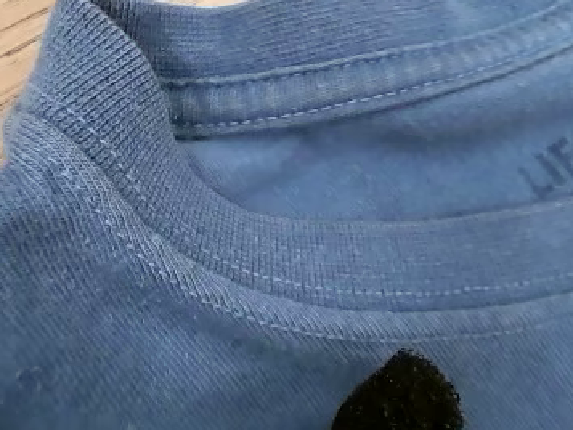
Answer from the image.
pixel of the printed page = not visible
the point at <544, 132> depth value (cm) = 10.0
pixel of the collar rib = <341, 259>
